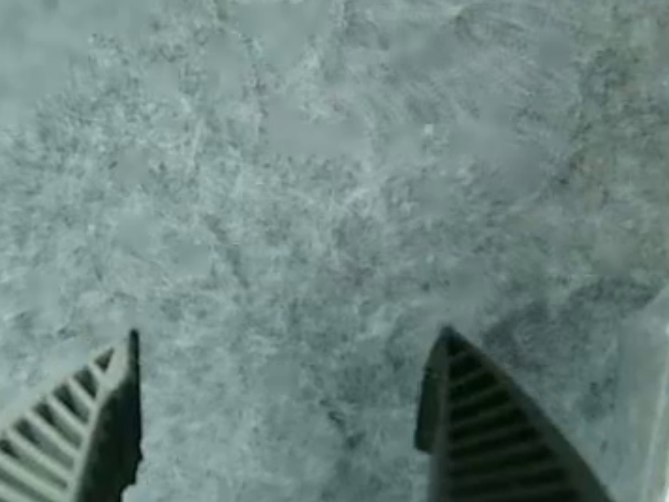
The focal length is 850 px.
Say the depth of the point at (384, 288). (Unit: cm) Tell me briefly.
Estimated at 19.4 cm.
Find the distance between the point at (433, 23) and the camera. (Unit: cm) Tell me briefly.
21.2 cm or so.
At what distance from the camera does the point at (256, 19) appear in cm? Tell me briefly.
Estimated at 21.2 cm.
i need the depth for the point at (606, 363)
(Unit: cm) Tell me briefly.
About 19.1 cm.
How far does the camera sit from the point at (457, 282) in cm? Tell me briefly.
Approximately 19.5 cm.
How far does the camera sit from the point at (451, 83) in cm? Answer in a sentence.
It's about 20.8 cm away.
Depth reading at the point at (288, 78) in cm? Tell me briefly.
Around 20.8 cm.
